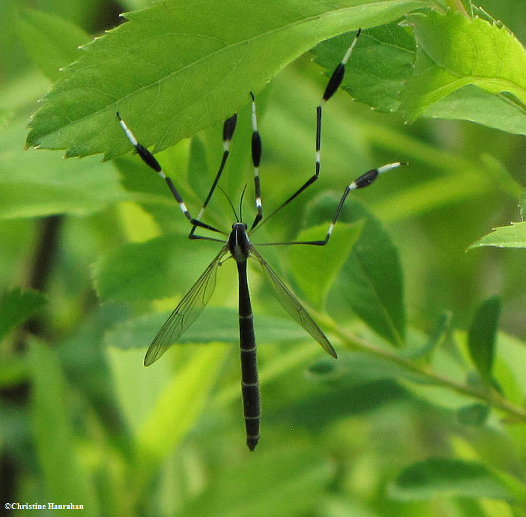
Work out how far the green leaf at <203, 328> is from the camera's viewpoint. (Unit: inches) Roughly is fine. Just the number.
3
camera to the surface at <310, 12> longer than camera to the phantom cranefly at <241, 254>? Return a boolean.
false
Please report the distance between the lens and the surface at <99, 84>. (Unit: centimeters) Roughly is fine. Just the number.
6
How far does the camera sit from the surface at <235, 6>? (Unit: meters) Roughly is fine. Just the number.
0.06
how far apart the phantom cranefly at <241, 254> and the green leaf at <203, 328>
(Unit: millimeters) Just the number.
10
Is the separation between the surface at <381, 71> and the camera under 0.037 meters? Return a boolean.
false
